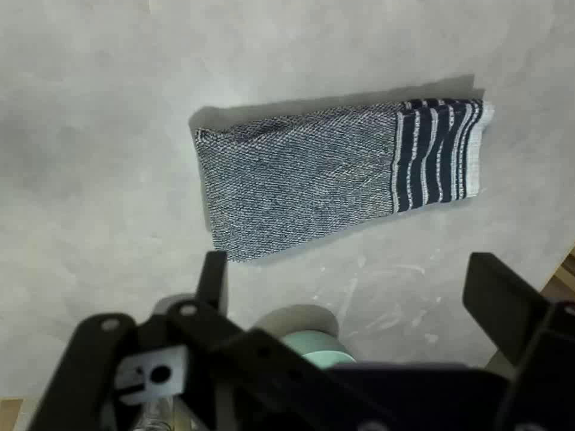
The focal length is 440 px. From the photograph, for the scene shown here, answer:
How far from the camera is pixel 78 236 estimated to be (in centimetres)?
49.3

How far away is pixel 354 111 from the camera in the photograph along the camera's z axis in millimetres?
484

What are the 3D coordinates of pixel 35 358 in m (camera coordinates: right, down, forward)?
(-0.340, 0.194, 0.576)

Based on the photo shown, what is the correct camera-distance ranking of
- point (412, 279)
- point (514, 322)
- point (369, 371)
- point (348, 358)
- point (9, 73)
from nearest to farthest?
point (369, 371) → point (514, 322) → point (9, 73) → point (348, 358) → point (412, 279)

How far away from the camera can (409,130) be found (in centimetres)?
48.8

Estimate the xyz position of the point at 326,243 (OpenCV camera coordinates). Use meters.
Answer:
(0.053, 0.039, 0.604)

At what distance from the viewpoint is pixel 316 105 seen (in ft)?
1.594

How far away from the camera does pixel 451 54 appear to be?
1.639 ft

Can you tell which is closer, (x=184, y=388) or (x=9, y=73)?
(x=184, y=388)

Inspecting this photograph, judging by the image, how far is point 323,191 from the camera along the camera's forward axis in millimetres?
496

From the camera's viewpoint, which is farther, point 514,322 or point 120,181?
point 120,181

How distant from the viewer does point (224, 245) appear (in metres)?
0.492

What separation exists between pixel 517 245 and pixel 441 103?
35.4 centimetres

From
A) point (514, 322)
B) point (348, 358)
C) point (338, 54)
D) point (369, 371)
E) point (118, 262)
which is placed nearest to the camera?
point (369, 371)

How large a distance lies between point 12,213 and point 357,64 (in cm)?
40.2

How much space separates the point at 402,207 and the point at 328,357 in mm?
241

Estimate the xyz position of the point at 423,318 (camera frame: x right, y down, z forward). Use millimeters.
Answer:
(232, 177, 766)

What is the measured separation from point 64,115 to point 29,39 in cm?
7.1

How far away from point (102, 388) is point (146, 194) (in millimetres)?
425

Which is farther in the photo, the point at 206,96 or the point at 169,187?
the point at 169,187

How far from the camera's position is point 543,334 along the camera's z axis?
10.0 cm

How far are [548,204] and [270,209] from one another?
47.2 cm

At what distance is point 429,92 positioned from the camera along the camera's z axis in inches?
20.40
